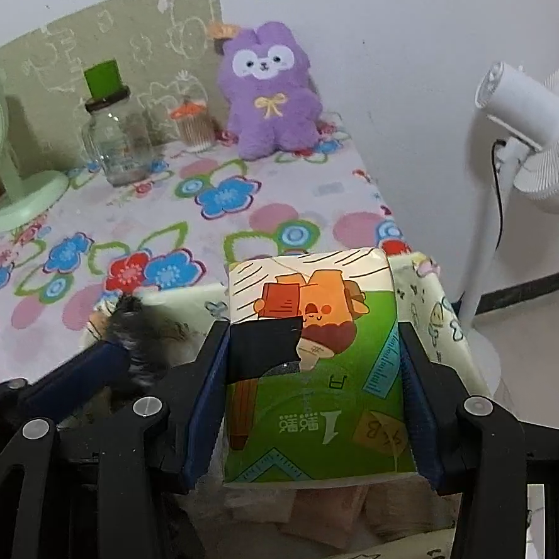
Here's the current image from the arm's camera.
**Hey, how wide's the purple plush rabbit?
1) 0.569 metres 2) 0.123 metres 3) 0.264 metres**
2) 0.123 metres

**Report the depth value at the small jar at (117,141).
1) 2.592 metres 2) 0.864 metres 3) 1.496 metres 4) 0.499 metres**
4) 0.499 metres

